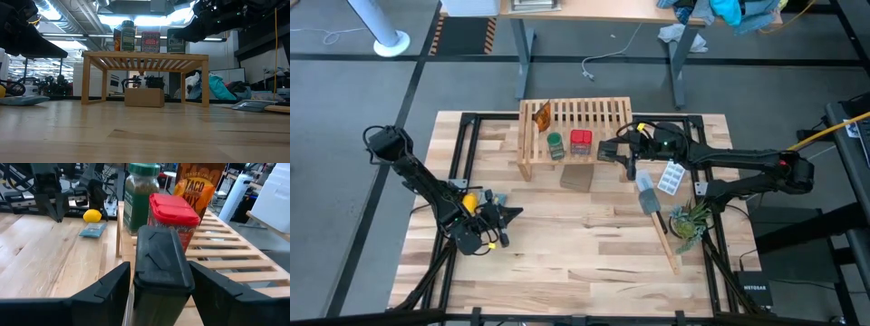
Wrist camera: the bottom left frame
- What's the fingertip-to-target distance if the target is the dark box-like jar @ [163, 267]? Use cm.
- About 2.6 centimetres.
